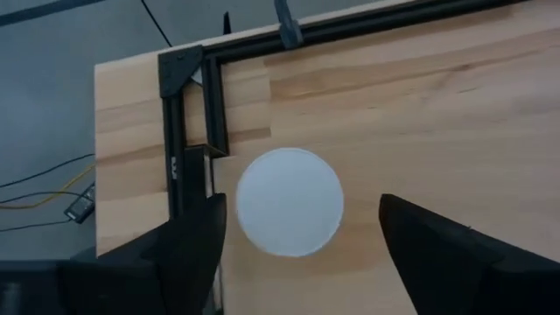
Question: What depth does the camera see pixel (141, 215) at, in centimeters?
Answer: ~35.0 cm

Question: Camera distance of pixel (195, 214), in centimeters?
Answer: ~8.4 cm

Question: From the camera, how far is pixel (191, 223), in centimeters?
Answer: ~7.8 cm

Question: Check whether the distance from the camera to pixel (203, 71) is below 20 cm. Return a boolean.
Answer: false

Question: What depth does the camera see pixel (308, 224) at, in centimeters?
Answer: ~11.3 cm

